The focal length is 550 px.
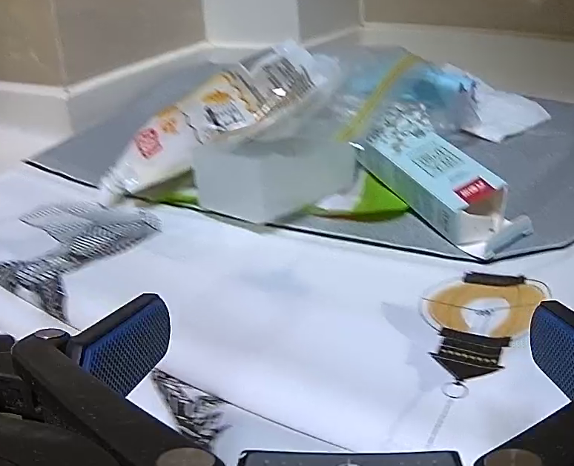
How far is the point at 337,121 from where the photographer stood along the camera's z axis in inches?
15.92

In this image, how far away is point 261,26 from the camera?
0.650 m

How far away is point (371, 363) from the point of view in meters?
0.237

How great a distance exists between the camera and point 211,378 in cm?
22.7

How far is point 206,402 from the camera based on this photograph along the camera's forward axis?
0.215m

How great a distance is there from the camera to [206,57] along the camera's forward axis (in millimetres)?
691

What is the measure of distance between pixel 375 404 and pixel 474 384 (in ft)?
0.143

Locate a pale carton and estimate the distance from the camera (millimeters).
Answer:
(431, 172), 334 millimeters

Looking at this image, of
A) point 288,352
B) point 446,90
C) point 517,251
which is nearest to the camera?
point 288,352

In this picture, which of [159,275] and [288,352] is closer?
[288,352]

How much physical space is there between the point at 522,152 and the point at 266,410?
0.309m

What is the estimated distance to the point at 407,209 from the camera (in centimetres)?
36.2

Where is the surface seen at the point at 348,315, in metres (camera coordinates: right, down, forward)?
(0.029, 0.040, 0.271)

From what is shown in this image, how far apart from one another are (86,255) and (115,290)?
0.176 feet

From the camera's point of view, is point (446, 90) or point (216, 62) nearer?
point (446, 90)

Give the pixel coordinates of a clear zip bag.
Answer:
[394,90]

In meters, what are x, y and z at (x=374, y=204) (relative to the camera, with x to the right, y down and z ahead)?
(0.058, -0.019, 0.367)

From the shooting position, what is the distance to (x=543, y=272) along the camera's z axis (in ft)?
0.869

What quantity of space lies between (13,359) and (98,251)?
26.2 centimetres
